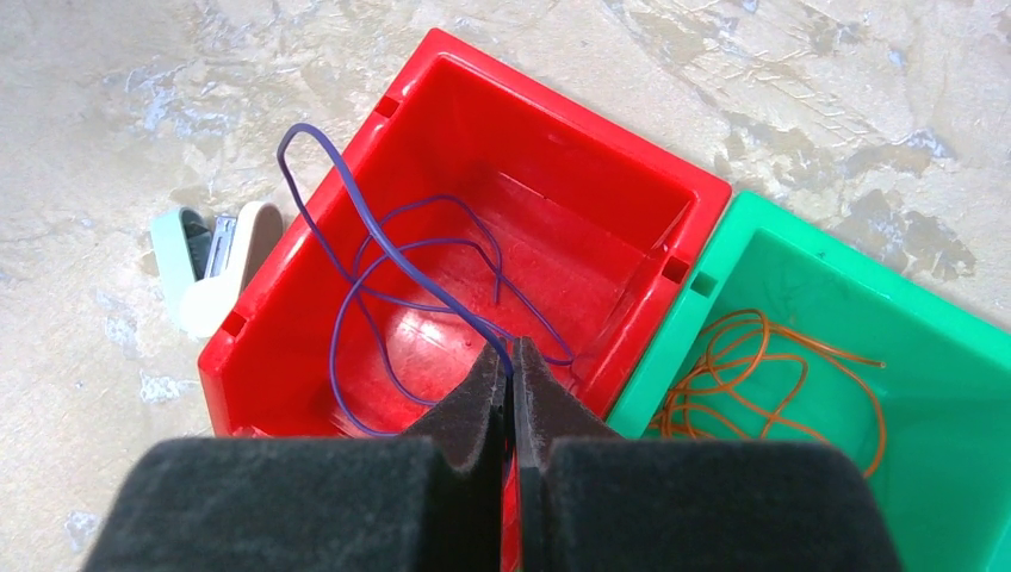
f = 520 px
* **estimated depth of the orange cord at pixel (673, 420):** 9 in
